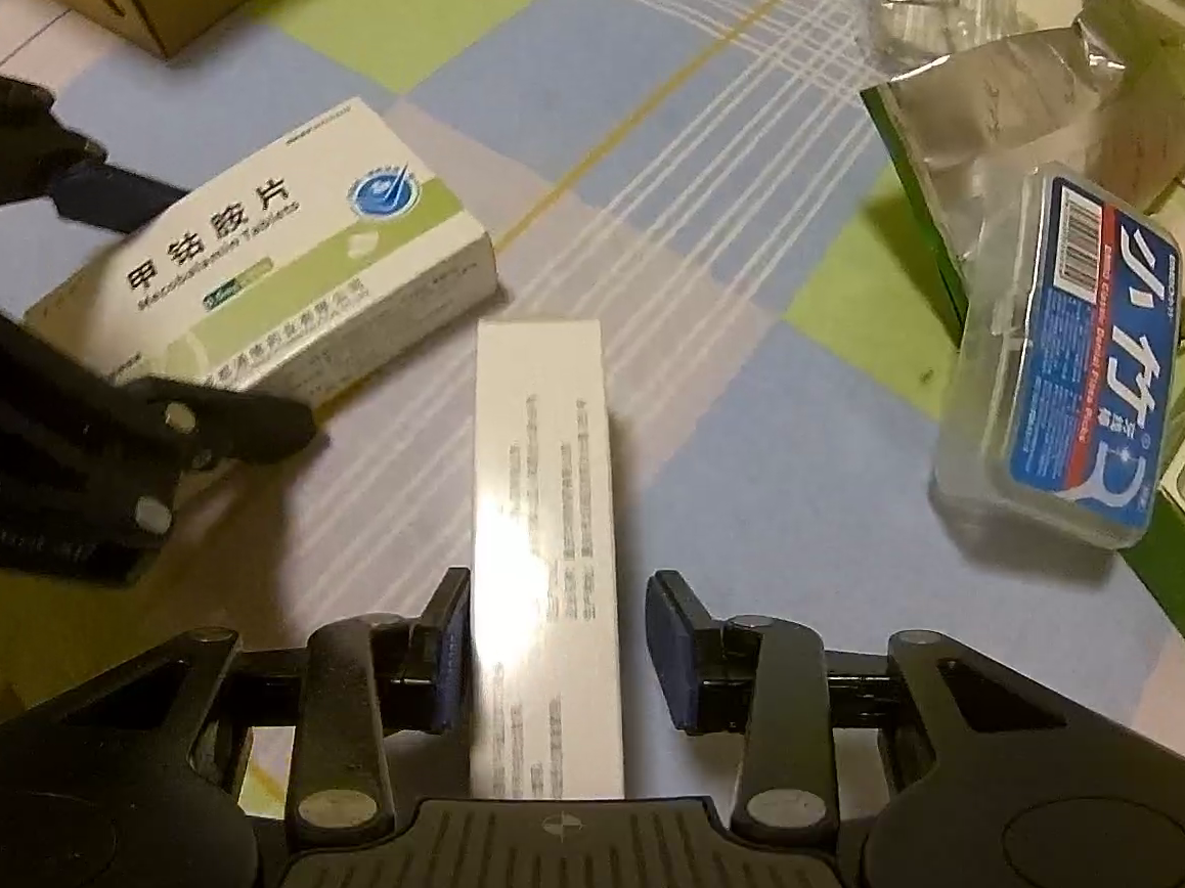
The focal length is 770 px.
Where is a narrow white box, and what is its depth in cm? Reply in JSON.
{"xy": [543, 516], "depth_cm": 12.4}
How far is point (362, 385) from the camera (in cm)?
18.3
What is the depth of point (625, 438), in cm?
17.7
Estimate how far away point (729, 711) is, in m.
0.10
